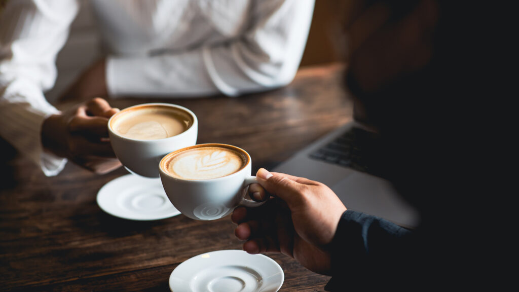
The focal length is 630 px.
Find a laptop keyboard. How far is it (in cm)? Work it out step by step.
Pixel: (350, 150)
Opposite edges: (309, 153), (374, 149)
Size in pixels = √((374 - 309)² + (153 - 149)²) = 65 px
Actual size ≈ 9.5 cm
Depth = focal length × actual size / size in pixels = 630 × 9.5 / 65 = 92.1 cm
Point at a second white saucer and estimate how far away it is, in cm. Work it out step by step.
Pixel: (135, 199)
Opposite edges: (98, 192), (179, 211)
Size in pixels = √((179 - 98)² + (211 - 192)²) = 83 px
Actual size ≈ 11.0 cm
Depth = focal length × actual size / size in pixels = 630 × 11.0 / 83 = 83.5 cm
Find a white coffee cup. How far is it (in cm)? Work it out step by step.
Pixel: (210, 188)
Opposite edges: (160, 178), (263, 202)
Size in pixels = √((263 - 160)² + (202 - 178)²) = 106 px
Actual size ≈ 11.0 cm
Depth = focal length × actual size / size in pixels = 630 × 11.0 / 106 = 65.4 cm
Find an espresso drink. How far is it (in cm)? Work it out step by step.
Pixel: (204, 161)
Opposite edges: (160, 166), (248, 158)
Size in pixels = √((248 - 160)² + (166 - 158)²) = 88 px
Actual size ≈ 9.7 cm
Depth = focal length × actual size / size in pixels = 630 × 9.7 / 88 = 69.4 cm
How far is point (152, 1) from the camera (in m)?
1.211
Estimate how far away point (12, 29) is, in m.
1.142
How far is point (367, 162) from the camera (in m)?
0.875
